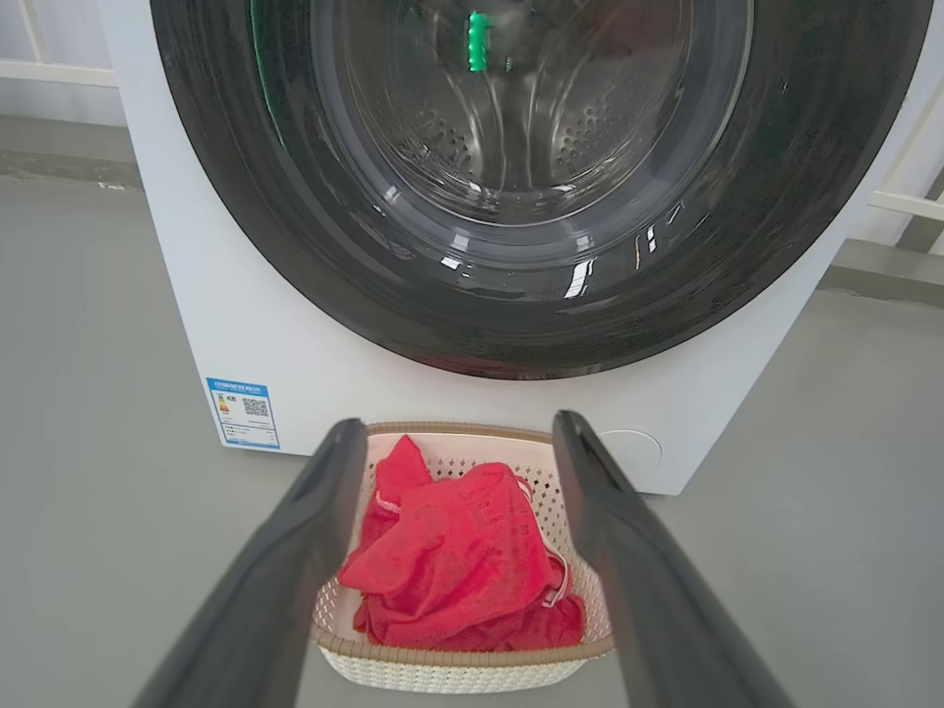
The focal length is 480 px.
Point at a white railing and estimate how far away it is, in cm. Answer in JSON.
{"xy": [934, 207], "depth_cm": 94.3}
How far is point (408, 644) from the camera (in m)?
0.359
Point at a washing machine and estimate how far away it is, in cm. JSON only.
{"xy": [506, 200], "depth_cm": 38.0}
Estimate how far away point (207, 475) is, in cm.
54.0
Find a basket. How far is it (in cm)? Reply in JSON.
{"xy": [458, 445], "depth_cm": 48.2}
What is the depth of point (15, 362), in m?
0.607
